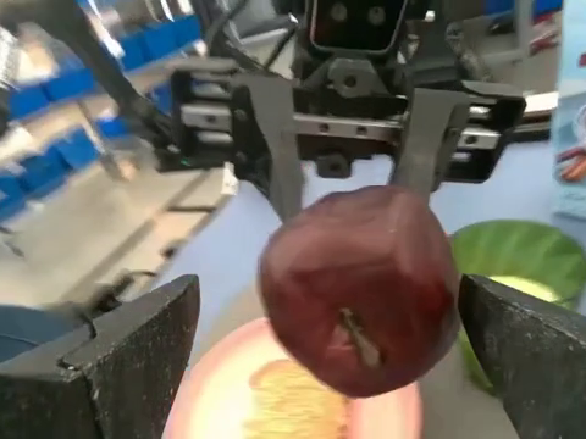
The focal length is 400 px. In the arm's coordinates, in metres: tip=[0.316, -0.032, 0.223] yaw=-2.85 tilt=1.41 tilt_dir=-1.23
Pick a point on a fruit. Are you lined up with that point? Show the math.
Fruit: at (361, 293)
Where the gripper would land if lowered straight down: (327, 289)
Offset right in the picture ~ 0.009 m
Offset up in the picture ~ -0.006 m
Picture right, in the arm's axes = (cos(yaw), sin(yaw)) = (cos(-2.85), sin(-2.85)) = (-0.958, -0.287)
Picture up, in the arm's axes = (-sin(yaw), cos(yaw)) = (0.287, -0.958)
Move = offset right * picture right + offset up * picture up = 0.009 * (-0.958, -0.287) + (-0.006) * (0.287, -0.958) = (-0.010, 0.003) m
New position = tip + move = (0.316, -0.032) + (-0.010, 0.003) = (0.306, -0.029) m
Length of the move = sqrt((-0.010)**2 + 0.003**2) = 0.010 m
Lined up (within 0.02 m)? 0.010 < 0.02, so yes
